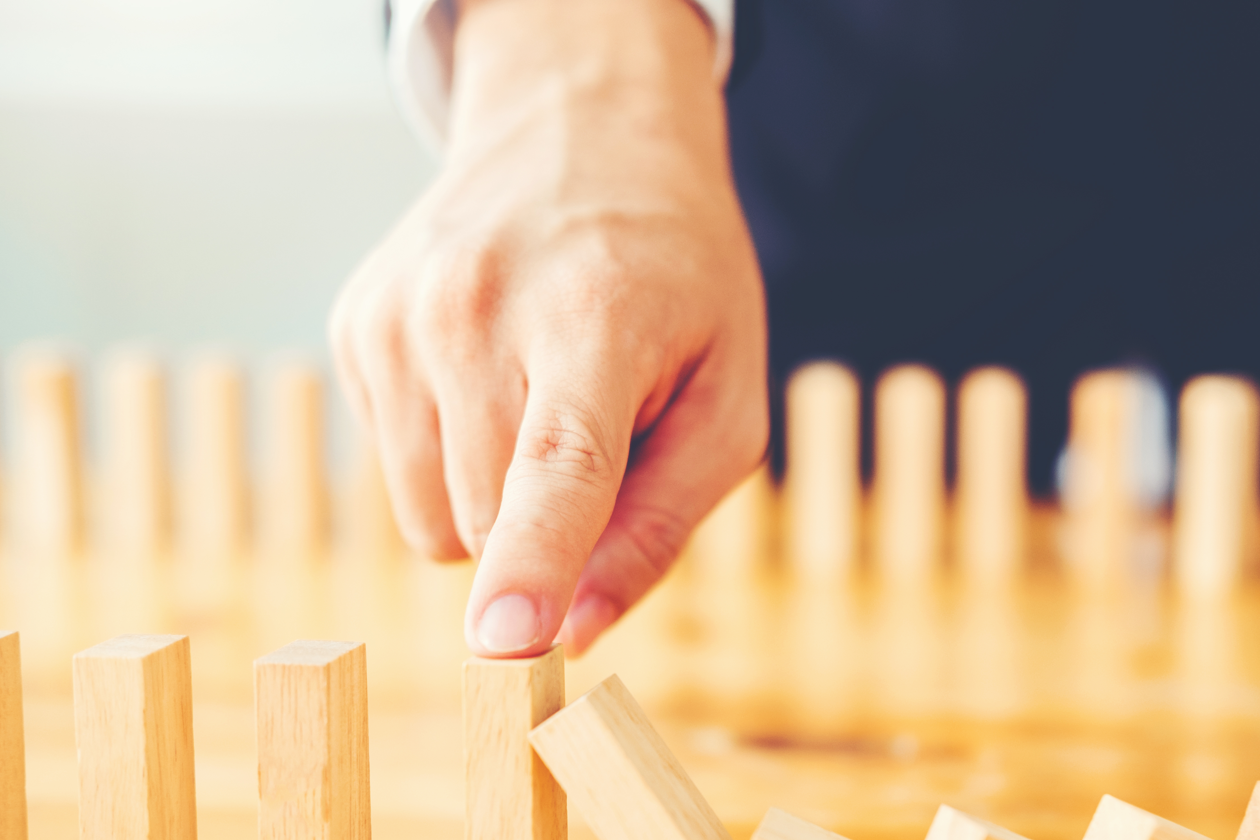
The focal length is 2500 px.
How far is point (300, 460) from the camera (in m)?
1.036
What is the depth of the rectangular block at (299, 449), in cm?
104.4
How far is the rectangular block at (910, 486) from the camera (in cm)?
102.8
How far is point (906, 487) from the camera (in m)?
1.020
